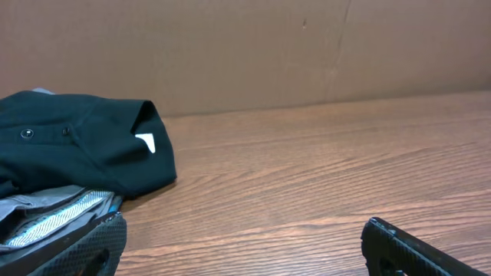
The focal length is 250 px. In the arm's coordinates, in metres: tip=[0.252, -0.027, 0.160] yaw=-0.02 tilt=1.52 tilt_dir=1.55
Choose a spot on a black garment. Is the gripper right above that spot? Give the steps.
Black garment: pixel (70, 144)
Spot straight below the gripper: below the picture
Gap right in the picture: about -0.210 m
Gap up in the picture: about 0.187 m
Picture right, in the arm's axes = (cos(yaw), sin(yaw)) = (cos(-0.02), sin(-0.02)) = (1.000, -0.020)
Picture up, in the arm's axes = (-sin(yaw), cos(yaw)) = (0.020, 1.000)
Move = gap right * picture right + gap up * picture up = -0.210 * (1.000, -0.020) + 0.187 * (0.020, 1.000) = (-0.206, 0.191) m
Goal = tip + move = (0.252, -0.027) + (-0.206, 0.191) = (0.046, 0.164) m
Distance to move = sqrt((-0.206)^2 + 0.191^2) = 0.281 m
Lined up (within 0.02 m)? 0.281 >= 0.02, so no
